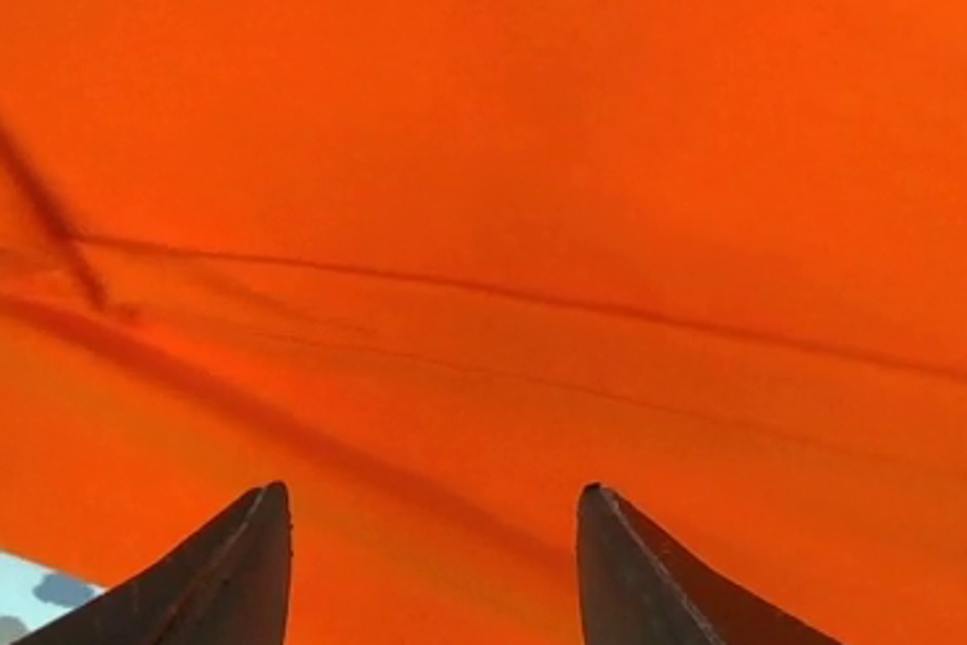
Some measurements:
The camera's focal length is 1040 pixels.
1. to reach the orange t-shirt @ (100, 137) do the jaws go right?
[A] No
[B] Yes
[A]
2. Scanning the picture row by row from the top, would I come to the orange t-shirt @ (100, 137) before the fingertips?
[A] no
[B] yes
[B]
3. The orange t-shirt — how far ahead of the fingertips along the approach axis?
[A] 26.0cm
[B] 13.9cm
[B]
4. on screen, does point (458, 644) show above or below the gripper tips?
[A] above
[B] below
[B]
